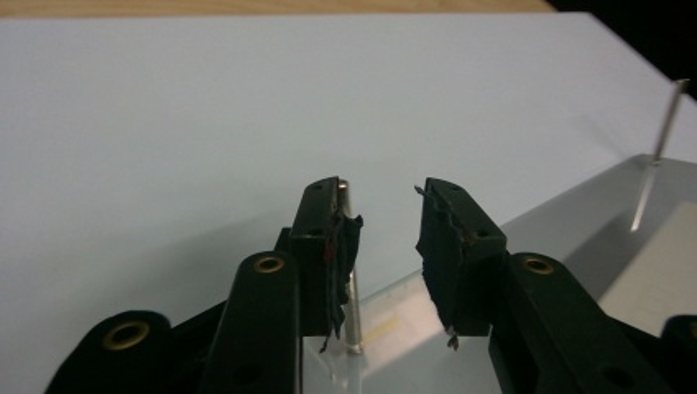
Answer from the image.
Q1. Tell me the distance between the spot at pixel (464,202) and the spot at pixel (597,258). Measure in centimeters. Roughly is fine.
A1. 19

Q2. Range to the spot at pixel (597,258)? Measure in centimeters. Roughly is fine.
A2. 22

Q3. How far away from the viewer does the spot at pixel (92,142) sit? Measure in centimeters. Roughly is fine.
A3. 16

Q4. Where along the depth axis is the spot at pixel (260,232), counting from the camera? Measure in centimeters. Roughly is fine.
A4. 16

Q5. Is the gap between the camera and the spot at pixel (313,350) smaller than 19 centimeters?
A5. yes

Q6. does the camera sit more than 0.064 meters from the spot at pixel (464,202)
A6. yes

